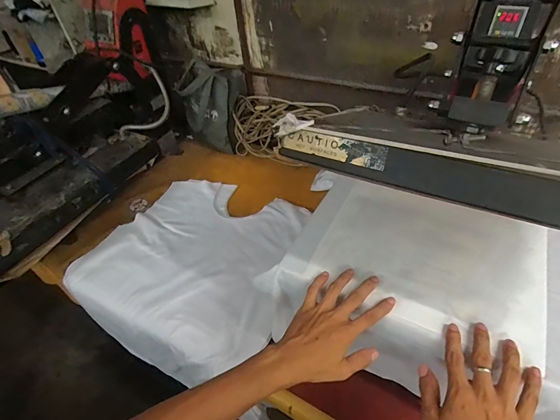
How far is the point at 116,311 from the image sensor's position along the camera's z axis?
0.753 metres

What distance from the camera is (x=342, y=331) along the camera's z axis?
1.381 feet

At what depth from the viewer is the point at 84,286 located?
81.6cm

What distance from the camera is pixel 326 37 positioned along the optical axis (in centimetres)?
93.5

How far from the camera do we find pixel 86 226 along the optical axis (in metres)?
0.981

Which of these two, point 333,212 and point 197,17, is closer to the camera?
point 333,212

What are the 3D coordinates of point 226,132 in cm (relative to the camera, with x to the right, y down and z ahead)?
(-18.0, -26.0, 111.3)

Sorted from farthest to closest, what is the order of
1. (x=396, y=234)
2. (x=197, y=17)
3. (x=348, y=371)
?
1. (x=197, y=17)
2. (x=396, y=234)
3. (x=348, y=371)

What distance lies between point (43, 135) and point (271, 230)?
64.9cm

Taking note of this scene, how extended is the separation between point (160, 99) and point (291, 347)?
3.165 feet

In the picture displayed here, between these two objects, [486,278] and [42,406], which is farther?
[42,406]

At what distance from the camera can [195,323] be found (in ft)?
2.317

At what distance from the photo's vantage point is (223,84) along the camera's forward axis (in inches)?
40.03

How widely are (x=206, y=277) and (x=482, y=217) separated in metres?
0.580

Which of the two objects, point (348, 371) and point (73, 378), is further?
point (73, 378)

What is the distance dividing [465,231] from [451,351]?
0.698 feet

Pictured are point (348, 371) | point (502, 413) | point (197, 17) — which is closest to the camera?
point (502, 413)

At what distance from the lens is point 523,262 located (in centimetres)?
47.6

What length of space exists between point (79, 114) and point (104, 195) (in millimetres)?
280

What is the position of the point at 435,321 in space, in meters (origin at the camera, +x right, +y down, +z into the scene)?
(0.205, 0.147, 0.430)

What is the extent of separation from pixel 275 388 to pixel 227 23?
1060 mm

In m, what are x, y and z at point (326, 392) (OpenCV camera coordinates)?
(0.084, 0.327, 0.588)

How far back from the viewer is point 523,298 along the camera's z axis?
1.445 ft
